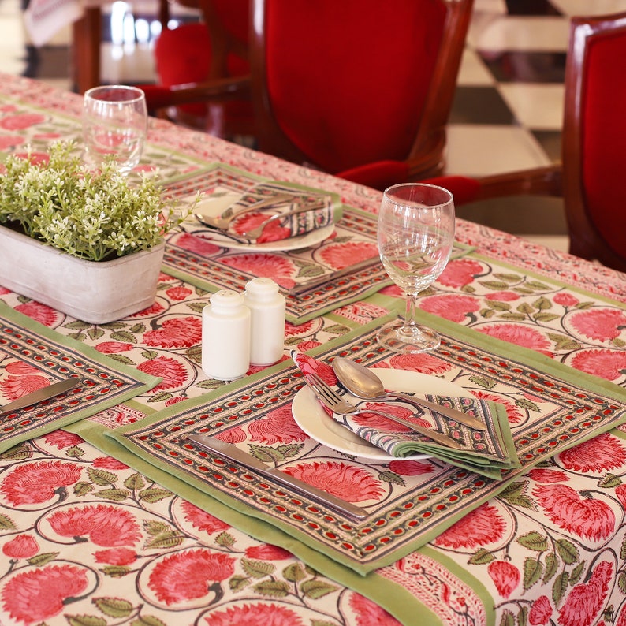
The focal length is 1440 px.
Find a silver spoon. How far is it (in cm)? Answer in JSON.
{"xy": [377, 391], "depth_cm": 141.8}
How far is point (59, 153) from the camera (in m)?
1.633
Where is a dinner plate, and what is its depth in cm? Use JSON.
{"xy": [346, 437], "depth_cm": 136.4}
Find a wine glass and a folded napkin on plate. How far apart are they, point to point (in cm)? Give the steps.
Wine glass: pixel (414, 254), depth ≈ 151.9 cm
Folded napkin on plate: pixel (408, 443), depth ≈ 131.6 cm
Offset across the image ≈ 18.3 cm
Depth offset = 151.9 − 131.6 = 20.3 cm
Total distance = √(offset across the image² + depth offset²) = √(18.3² + 20.3²) = 27.3 cm
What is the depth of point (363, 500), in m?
1.298
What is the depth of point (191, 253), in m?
1.798
